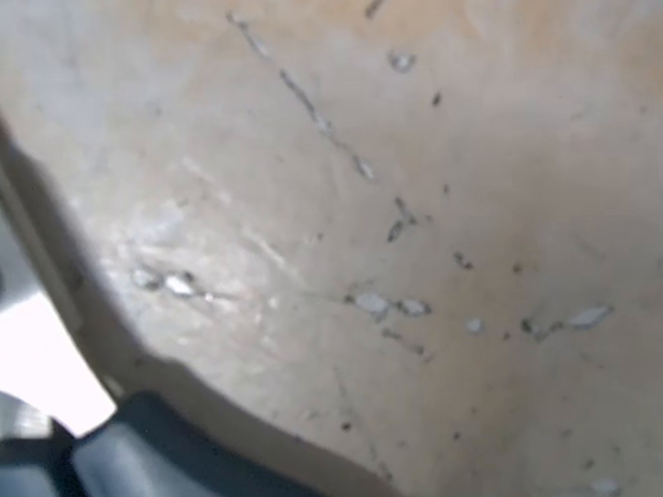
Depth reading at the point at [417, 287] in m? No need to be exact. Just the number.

0.07

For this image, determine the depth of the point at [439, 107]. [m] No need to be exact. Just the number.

0.07

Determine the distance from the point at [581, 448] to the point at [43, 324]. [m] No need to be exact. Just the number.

0.07

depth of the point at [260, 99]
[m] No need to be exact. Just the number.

0.07

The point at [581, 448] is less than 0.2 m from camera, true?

Yes.

